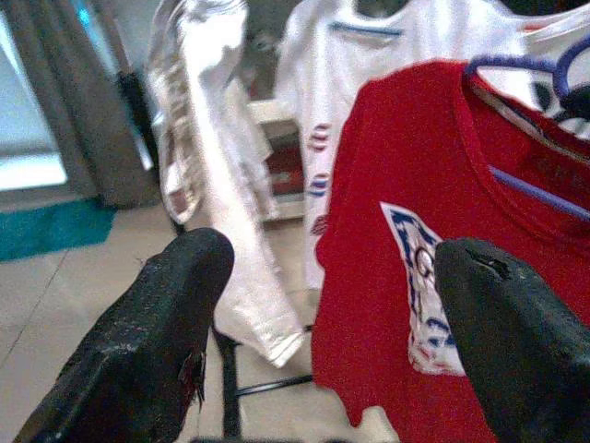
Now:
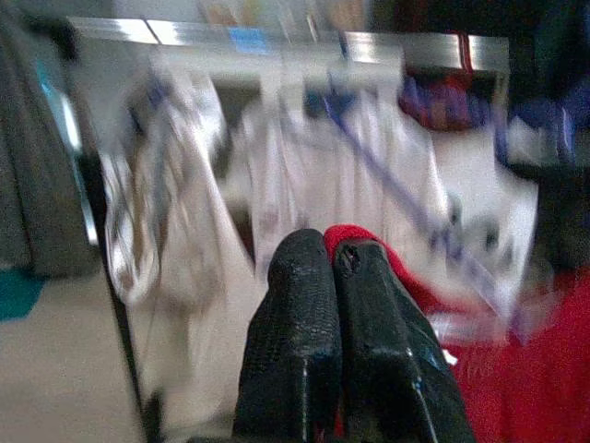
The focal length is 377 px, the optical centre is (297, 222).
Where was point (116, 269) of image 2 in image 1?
[170, 196]
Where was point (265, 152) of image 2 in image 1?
[312, 58]
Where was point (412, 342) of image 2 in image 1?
on the gripper
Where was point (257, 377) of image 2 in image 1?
on the gripper
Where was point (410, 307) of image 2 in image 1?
on the gripper
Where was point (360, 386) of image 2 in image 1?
on the gripper
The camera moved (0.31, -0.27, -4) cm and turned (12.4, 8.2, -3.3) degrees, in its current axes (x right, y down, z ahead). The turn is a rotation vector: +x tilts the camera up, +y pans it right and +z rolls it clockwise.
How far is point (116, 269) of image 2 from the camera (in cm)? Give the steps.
In image 1: (170, 196)
Lens distortion: small
With the camera's turn undone = (170, 196) rotated by (-12.4, -8.2, 3.3) degrees = (105, 270)
Disparity in x = 105 - 116 = -11 px
Pixels from centre = 105 - 297 = -192 px
Depth = (focal length * move right - pixels from centre * move ahead) / disparity = (377 * 0.31 - (-192) * (-4)) / (-11) = (116.87 - 768) / (-11) = -651.13 / (-11) = 59.2 cm
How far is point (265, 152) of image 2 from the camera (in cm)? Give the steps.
In image 1: (312, 58)
Lens distortion: small
With the camera's turn undone = (312, 58) rotated by (-12.4, -8.2, 3.3) degrees = (265, 147)
Disparity in y = 147 - 152 = -5 px, too small to triangulate
Depth by eye ~ 68.7 cm
